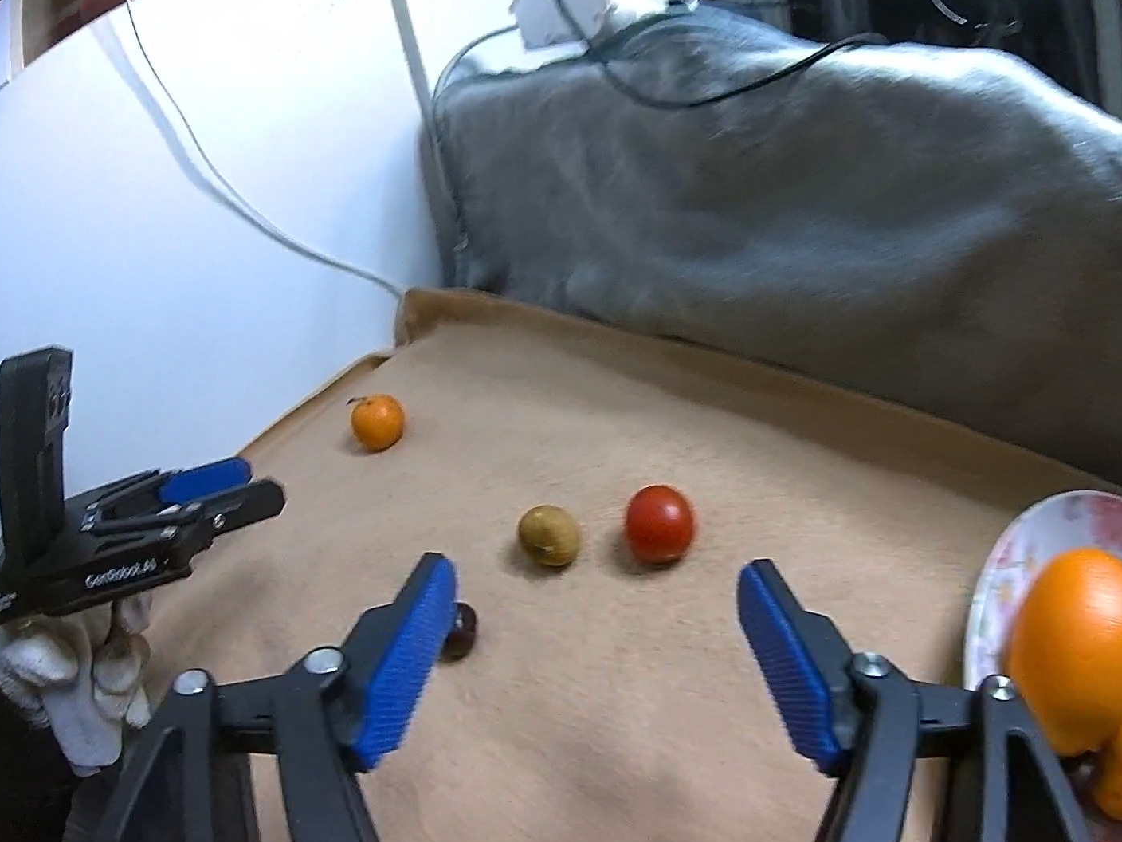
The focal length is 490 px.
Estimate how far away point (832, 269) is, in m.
0.197
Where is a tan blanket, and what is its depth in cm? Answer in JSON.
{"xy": [598, 792], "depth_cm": 14.1}
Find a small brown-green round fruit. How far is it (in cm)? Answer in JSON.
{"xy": [546, 529], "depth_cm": 20.9}
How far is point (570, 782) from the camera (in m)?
0.145
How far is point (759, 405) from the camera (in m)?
0.265
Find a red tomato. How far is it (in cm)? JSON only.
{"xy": [661, 518], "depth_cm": 19.9}
